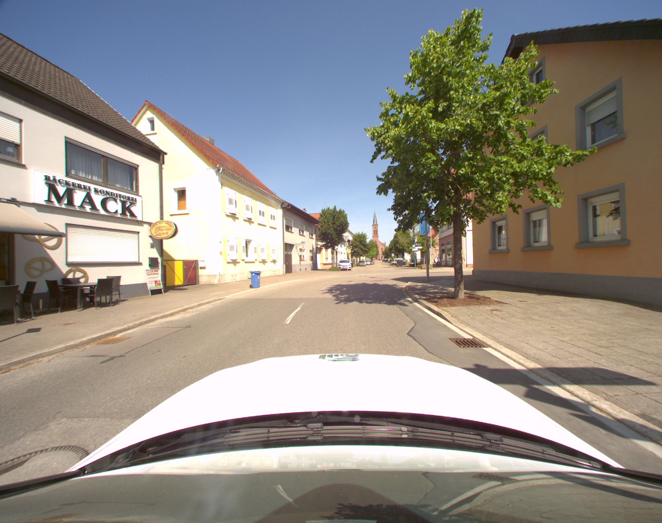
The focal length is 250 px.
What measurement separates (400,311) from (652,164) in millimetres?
7017

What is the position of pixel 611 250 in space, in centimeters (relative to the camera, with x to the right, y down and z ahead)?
(776, -25, 696)

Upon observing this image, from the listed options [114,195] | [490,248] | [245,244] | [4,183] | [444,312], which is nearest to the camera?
[444,312]

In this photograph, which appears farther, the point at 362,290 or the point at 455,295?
the point at 362,290

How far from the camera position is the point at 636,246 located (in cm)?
639

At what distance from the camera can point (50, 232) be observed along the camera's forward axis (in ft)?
20.5

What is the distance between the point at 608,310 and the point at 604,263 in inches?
88.7

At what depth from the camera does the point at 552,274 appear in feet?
29.0

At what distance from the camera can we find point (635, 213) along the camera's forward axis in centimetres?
640

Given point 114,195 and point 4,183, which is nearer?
point 4,183

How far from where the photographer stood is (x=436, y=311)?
661 centimetres

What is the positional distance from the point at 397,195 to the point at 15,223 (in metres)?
9.69

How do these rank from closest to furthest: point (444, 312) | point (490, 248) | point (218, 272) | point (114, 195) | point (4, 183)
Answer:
point (444, 312) < point (4, 183) < point (114, 195) < point (490, 248) < point (218, 272)

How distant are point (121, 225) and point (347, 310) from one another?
31.2ft

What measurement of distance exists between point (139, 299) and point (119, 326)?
4758 mm

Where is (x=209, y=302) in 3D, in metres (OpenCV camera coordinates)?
(-4.68, 1.54, 9.19)

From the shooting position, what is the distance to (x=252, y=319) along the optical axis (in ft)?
21.6

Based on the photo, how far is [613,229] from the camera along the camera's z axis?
7162mm

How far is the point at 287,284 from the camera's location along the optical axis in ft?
51.1

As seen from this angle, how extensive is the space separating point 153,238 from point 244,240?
7.30m

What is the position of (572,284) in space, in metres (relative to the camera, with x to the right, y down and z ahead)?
(7.74, 0.77, 8.09)

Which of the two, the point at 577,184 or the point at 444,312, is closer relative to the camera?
the point at 444,312

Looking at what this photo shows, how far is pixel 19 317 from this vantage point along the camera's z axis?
6.79m
